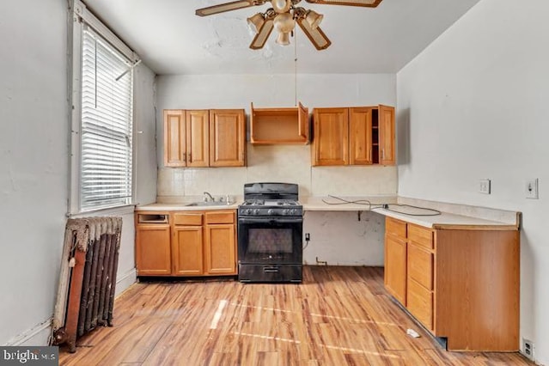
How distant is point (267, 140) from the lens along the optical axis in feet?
12.3

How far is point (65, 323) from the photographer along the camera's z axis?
2012 mm

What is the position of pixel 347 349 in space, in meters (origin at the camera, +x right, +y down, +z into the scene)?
(0.53, 1.19, 2.01)

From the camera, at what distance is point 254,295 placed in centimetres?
296

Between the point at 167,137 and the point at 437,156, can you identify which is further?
the point at 167,137

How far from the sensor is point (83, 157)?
2.40 meters

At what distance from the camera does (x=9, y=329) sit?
168 centimetres

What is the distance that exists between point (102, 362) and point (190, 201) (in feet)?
7.31

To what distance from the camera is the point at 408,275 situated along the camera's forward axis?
243 cm

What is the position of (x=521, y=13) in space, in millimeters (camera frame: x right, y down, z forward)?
(1709, -1177, 1932)

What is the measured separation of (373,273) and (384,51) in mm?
2713

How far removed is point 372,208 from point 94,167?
9.34ft

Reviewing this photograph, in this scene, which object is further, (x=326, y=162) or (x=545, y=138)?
(x=326, y=162)

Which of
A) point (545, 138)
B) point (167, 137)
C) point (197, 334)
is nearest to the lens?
point (545, 138)

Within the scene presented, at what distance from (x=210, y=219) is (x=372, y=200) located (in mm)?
2195

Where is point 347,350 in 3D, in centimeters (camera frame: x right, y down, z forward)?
(52, 119, 199)

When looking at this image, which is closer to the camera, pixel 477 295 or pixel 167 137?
pixel 477 295

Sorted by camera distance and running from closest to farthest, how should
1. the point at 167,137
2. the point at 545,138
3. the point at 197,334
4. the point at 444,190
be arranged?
the point at 545,138, the point at 197,334, the point at 444,190, the point at 167,137

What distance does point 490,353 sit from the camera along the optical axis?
197cm

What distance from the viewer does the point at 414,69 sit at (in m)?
3.37

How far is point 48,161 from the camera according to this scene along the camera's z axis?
1995 mm

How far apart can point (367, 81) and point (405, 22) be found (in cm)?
131

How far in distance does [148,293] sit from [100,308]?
0.77 m
